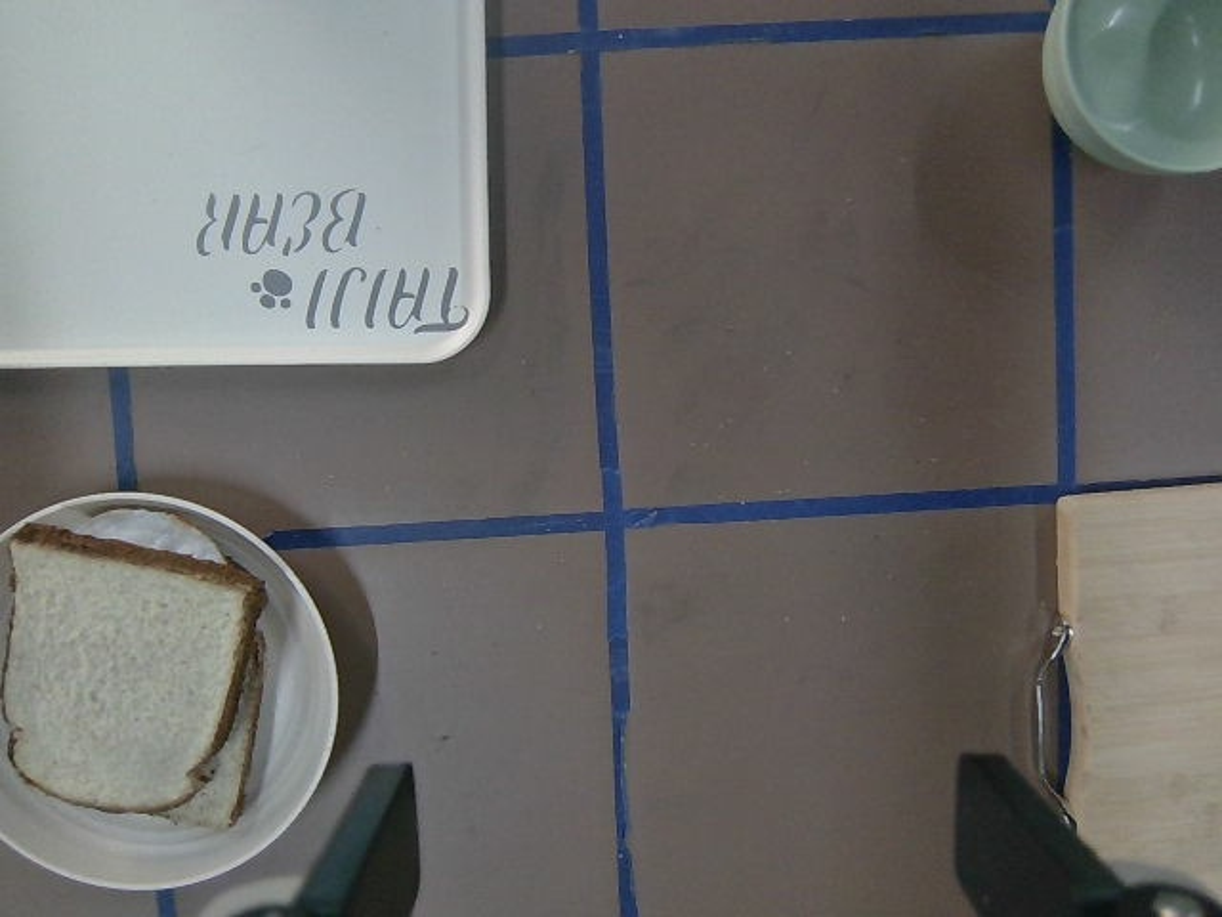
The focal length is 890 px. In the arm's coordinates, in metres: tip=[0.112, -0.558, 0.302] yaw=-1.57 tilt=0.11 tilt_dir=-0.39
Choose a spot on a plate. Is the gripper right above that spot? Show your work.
Plate: pixel (117, 851)
Where the gripper would land: (617, 563)
Gap right in the picture: about -0.261 m
Gap up in the picture: about -0.141 m
Picture right, in the arm's axes = (cos(yaw), sin(yaw)) = (cos(-1.57), sin(-1.57)) = (0.001, -1.000)
Picture up, in the arm's axes = (-sin(yaw), cos(yaw)) = (1.000, 0.001)
Move = gap right * picture right + gap up * picture up = -0.261 * (0.001, -1.000) + (-0.141) * (1.000, 0.001) = (-0.141, 0.261) m
New position = tip + move = (0.112, -0.558) + (-0.141, 0.261) = (-0.029, -0.297) m
Distance to move = sqrt((-0.141)^2 + 0.261^2) = 0.297 m
Lined up (within 0.02 m)? 0.297 >= 0.02, so no
